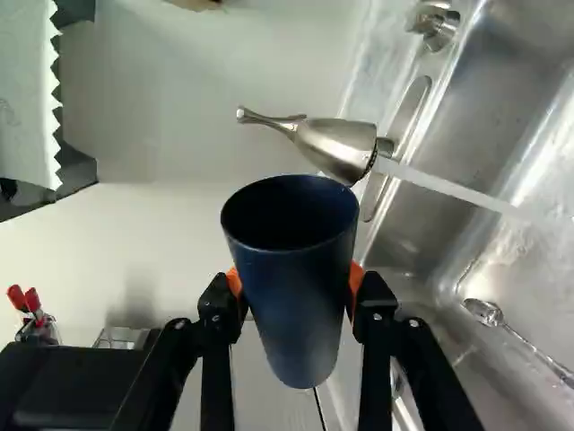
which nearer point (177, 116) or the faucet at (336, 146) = the faucet at (336, 146)
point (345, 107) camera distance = 428 millimetres
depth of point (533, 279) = 334 millimetres
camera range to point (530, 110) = 329 millimetres
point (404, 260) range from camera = 434 millimetres
